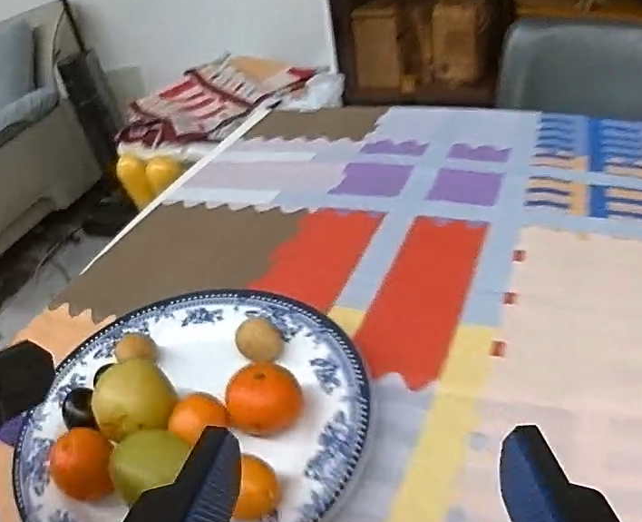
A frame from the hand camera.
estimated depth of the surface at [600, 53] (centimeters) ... 59.9
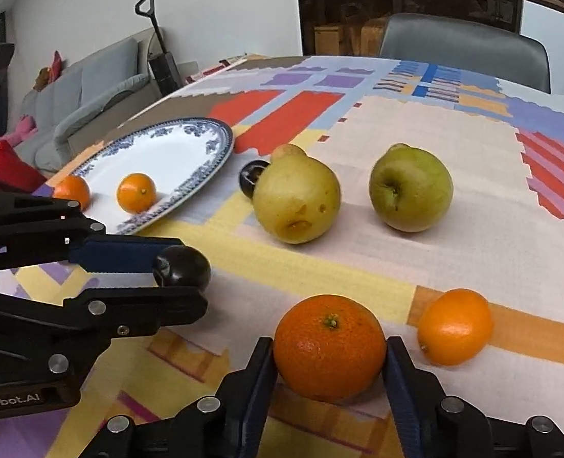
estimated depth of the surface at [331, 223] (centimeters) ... 16.8
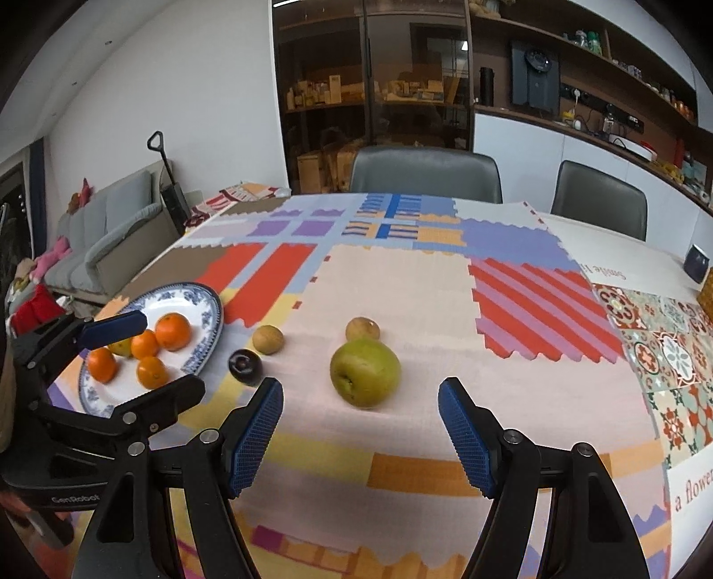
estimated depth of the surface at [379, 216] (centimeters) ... 47.3
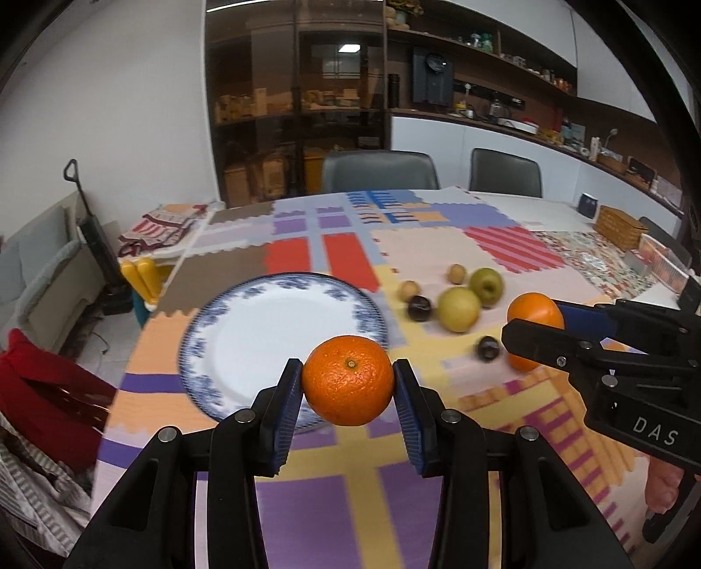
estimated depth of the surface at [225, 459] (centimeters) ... 5.6
